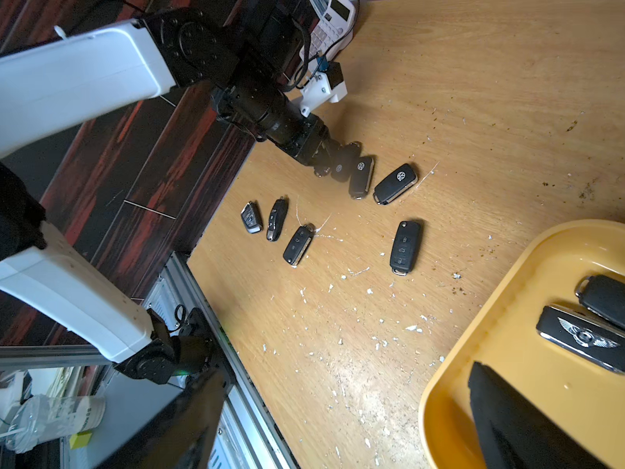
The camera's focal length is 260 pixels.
<question>Operator question: is the car key located at (401,178) on the right of the gripper? Return a boolean.</question>
<answer>True</answer>
<question>Where does the winged silver badge sit laterally compared with the fingertips? Say it as you would aloud.</question>
<answer>Right two hundred twelve millimetres</answer>
<question>How far forward along the gripper's axis does the winged silver badge sit relative to the gripper's fingertips? Say it as you would aloud.</question>
<answer>One hundred four millimetres</answer>
